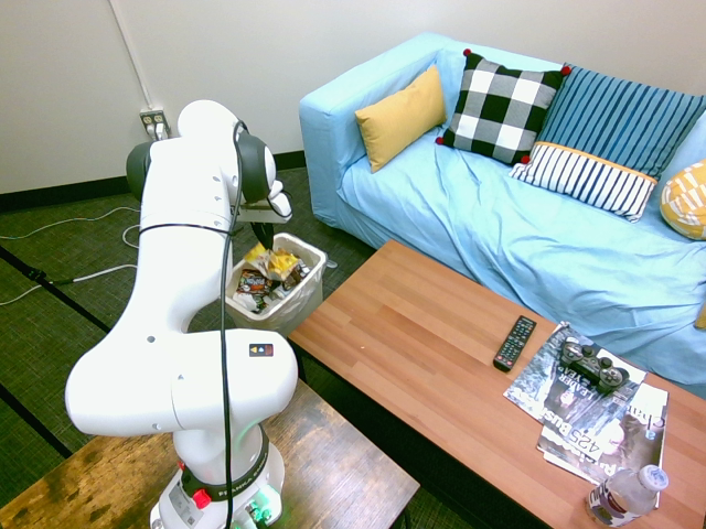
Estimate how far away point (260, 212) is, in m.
1.19
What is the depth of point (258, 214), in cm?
119.2
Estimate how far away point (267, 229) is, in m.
1.23
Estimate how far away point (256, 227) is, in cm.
123.6
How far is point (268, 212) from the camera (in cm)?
117.3
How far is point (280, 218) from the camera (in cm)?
116.9
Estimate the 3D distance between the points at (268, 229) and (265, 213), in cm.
6.7
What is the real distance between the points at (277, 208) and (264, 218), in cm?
6.9
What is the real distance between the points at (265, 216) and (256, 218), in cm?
3.4
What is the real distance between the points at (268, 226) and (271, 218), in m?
0.05
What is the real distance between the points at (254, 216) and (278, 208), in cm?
9.8
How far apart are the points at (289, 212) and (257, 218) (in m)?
0.10
